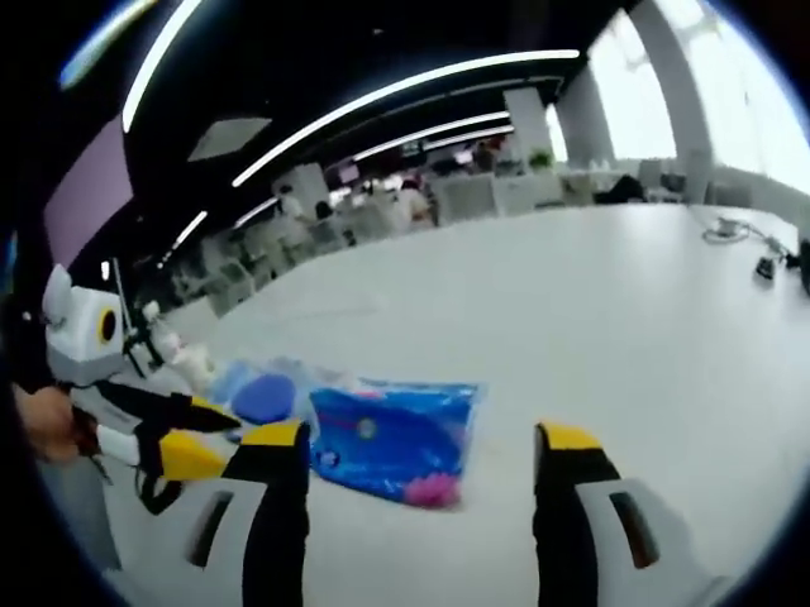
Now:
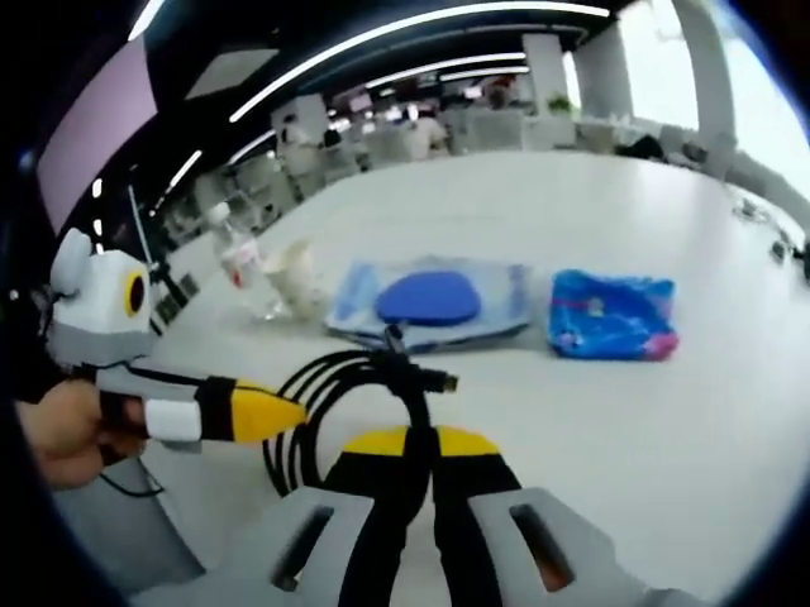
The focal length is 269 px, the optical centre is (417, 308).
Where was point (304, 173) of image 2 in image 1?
[297, 246]
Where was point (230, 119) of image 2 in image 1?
[233, 183]
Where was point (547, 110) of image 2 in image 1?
[529, 168]
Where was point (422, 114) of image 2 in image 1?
[406, 184]
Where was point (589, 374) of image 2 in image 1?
[333, 499]
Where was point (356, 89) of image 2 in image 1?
[345, 160]
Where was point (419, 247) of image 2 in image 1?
[299, 344]
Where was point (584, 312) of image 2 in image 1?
[353, 433]
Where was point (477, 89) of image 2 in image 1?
[468, 153]
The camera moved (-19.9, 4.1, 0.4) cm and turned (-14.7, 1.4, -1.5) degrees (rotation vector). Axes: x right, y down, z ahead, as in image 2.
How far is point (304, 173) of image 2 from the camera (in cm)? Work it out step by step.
In image 1: (297, 246)
Lens distortion: too large to triangulate
Depth by eye ≈ 297.5 cm
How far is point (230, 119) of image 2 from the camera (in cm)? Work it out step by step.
In image 1: (233, 183)
Lens distortion: too large to triangulate
Depth by eye ≈ 317.9 cm
